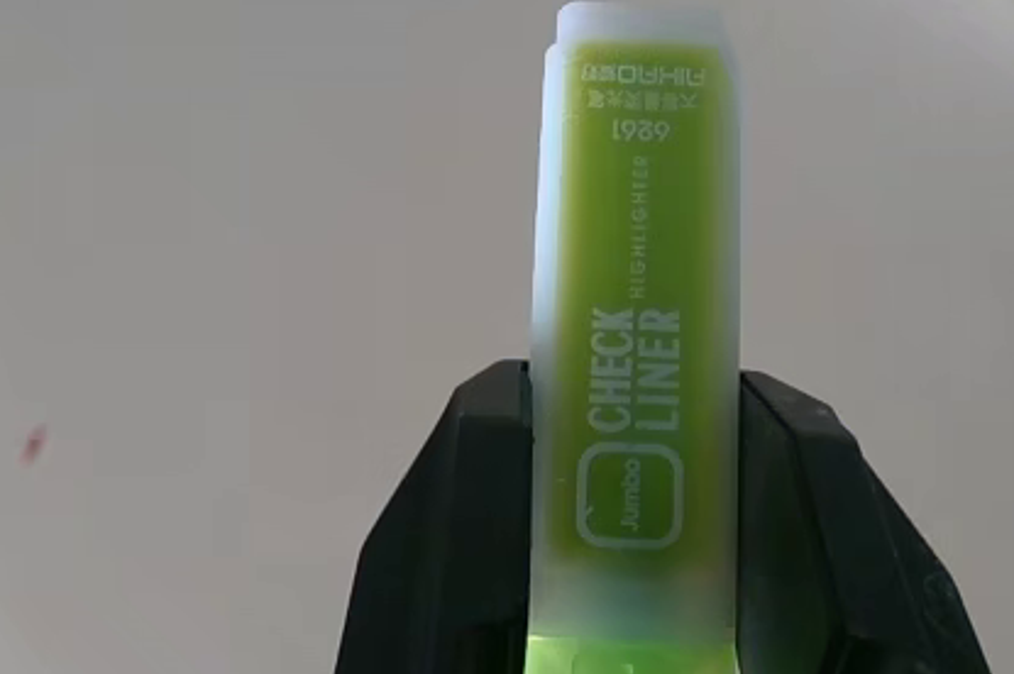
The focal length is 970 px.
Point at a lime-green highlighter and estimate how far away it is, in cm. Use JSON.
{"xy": [629, 660], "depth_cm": 10.2}
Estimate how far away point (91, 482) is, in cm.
21.0
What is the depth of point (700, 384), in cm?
10.7
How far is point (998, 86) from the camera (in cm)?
17.8
